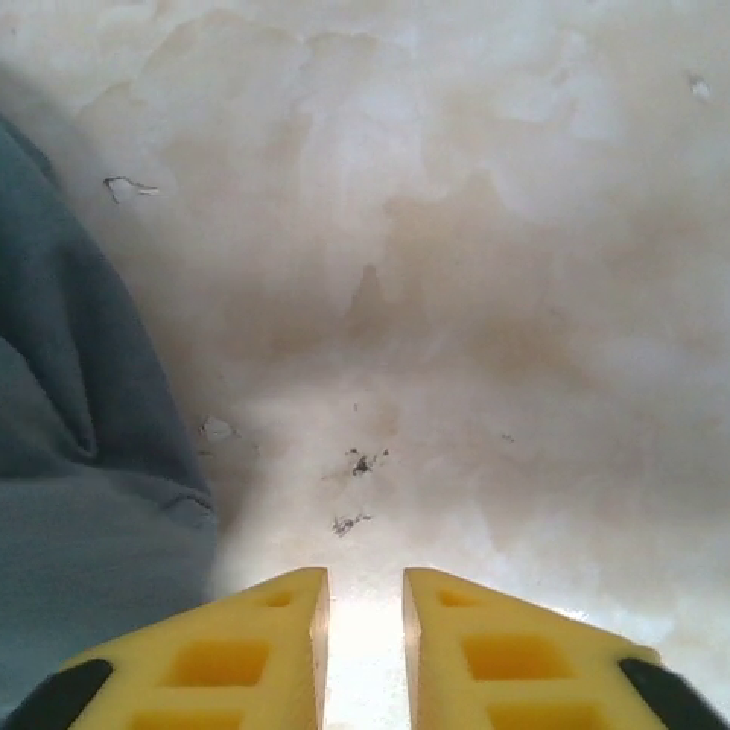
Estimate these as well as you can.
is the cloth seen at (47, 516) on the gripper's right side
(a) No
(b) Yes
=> a
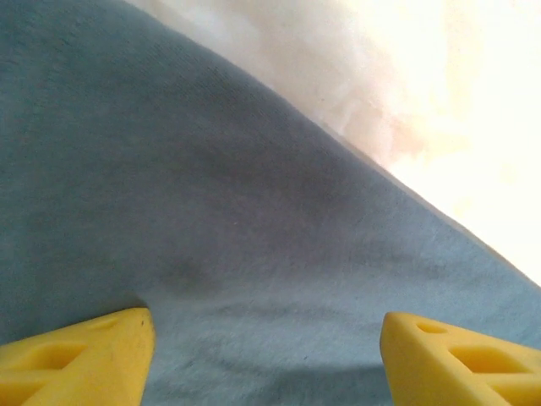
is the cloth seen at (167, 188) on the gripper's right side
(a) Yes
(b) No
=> b
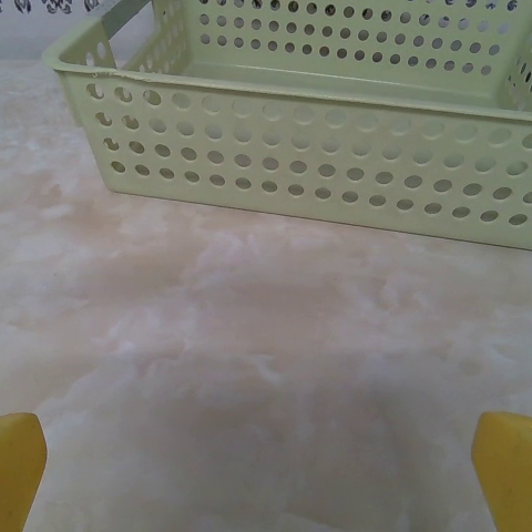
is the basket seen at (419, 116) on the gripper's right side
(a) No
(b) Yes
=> b
